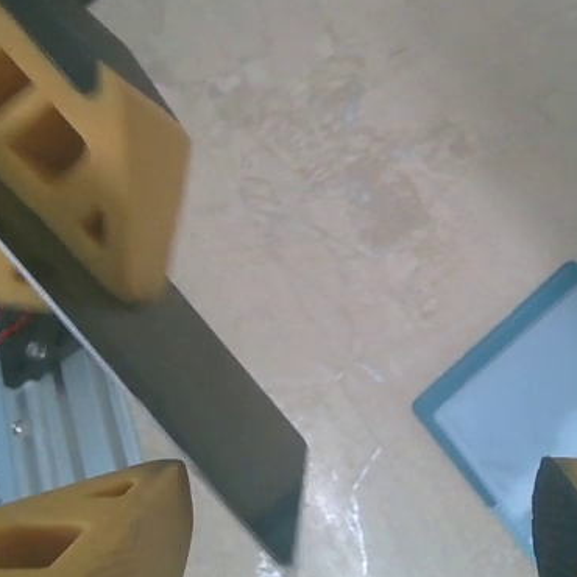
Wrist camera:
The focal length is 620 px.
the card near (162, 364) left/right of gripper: Left
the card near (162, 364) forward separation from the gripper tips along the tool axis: 0.6 in
